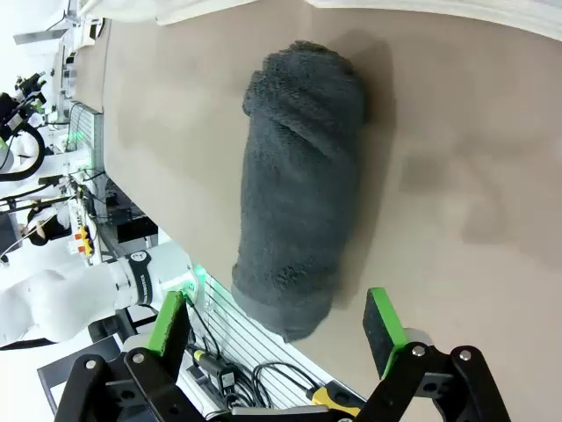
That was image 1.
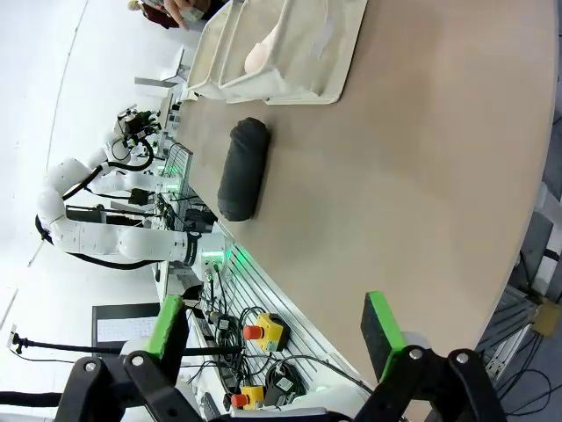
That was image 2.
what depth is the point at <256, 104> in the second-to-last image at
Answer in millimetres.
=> About 183 millimeters from the camera.
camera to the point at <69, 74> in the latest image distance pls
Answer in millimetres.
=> Roughly 3316 millimeters.
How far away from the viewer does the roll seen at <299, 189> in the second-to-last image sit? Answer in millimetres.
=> Approximately 188 millimeters.
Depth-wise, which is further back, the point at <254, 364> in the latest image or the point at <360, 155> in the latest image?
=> The point at <254, 364> in the latest image, I'd say.
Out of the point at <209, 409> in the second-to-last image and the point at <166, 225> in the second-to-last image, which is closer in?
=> The point at <166, 225> in the second-to-last image is in front.
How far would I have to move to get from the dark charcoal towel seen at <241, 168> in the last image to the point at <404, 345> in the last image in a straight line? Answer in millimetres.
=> Close to 554 millimeters.
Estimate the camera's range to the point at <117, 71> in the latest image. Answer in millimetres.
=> Close to 3721 millimeters.
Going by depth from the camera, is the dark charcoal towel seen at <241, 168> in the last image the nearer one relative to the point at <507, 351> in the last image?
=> Yes
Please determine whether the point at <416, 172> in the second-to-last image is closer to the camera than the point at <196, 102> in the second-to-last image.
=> Yes
